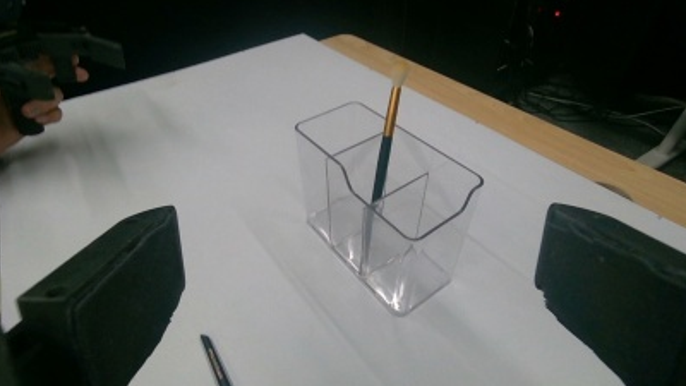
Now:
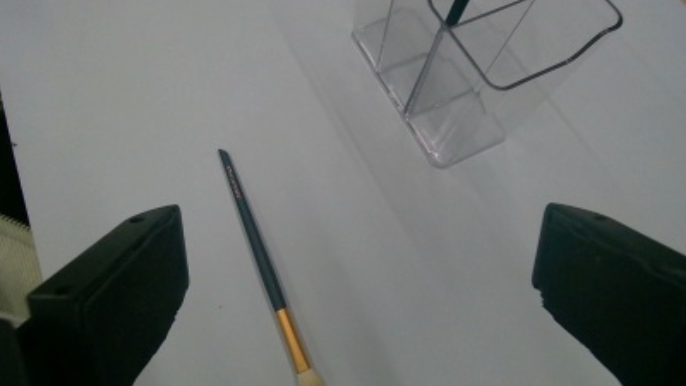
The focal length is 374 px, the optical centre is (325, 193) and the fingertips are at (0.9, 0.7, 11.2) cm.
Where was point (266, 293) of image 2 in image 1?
out of view
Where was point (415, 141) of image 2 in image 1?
[375, 297]
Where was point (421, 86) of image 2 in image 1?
[367, 251]
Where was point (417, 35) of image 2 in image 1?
[357, 212]
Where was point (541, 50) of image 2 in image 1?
[452, 201]
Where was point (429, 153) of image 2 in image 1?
[389, 305]
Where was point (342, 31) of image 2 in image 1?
[298, 220]
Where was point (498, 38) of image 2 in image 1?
[418, 201]
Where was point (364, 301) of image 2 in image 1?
out of view
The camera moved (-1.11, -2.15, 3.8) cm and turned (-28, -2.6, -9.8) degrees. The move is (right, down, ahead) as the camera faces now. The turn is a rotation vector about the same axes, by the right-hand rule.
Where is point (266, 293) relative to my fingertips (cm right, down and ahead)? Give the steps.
Same point in image 1: out of view, so can't triangulate
Depth by eye: about 21.5 cm
Right of the camera = (x - centre x) * depth / focal length = (266 - 325) * 21.5 / 374 = -3.4 cm
Down from the camera = (y - centre y) * depth / focal length = (293 - 193) * 21.5 / 374 = 5.7 cm
Offset = (right, down, depth) - fingertips = (-3.4, 5.7, 21.5) - (0.9, 0.7, 11.2) = (-4.3, 5.0, 10.3) cm
Between the fingers? no
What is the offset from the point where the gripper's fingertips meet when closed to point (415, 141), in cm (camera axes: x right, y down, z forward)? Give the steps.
Same point in image 1: (375, 297)
Lens distortion: small
With the camera's turn undone = (375, 297) rotated by (28, 2.6, 9.8) degrees = (389, 120)
Disparity in x = 389 - 415 = -26 px
Pixels from centre = 389 - 325 = 64 px
Depth = (focal length * move right - pixels from centre * move ahead) / disparity = (374 * (-1.11) - 64 * 3.8) / (-26) = (-415.14 - 243.2) / (-26) = -658.34 / (-26) = 25.3 cm
Right of the camera = (x - centre x) * depth / focal length = (415 - 325) * 25.3 / 374 = 6.1 cm
Down from the camera = (y - centre y) * depth / focal length = (141 - 193) * 25.3 / 374 = -3.5 cm
Offset = (right, down, depth) - fingertips = (6.1, -3.5, 25.3) - (0.9, 0.7, 11.2) = (5.2, -4.2, 14.1) cm
Between the fingers? no
